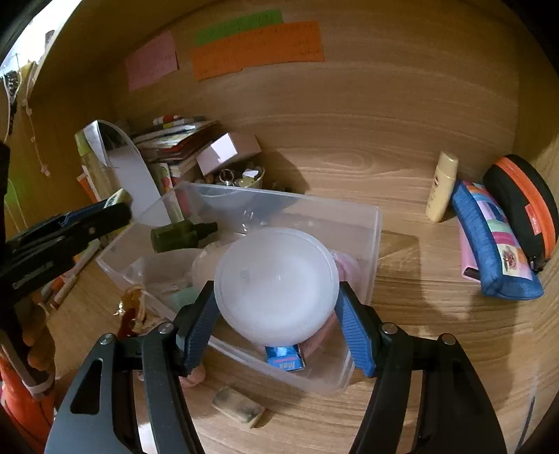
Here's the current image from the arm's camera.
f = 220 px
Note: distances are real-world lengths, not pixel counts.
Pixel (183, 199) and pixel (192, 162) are 6 centimeters apart.
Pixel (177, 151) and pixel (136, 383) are 29 centimeters apart.
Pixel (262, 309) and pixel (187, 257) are 13 centimeters apart.
